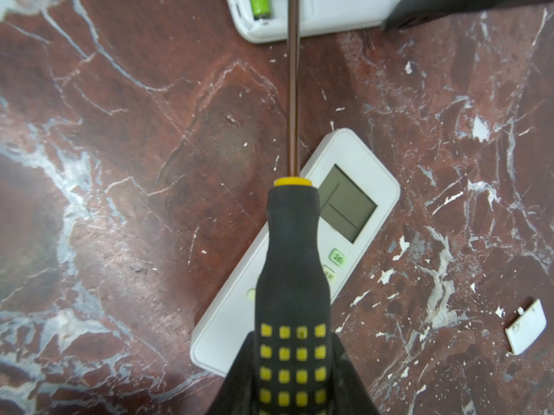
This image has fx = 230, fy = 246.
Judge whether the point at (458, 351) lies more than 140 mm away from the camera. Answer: yes
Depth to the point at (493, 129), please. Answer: 17.0 cm
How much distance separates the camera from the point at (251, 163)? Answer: 12.3 cm
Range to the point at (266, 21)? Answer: 10.8 cm
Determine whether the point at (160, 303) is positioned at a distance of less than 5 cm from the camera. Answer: no
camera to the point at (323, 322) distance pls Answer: 6.3 cm
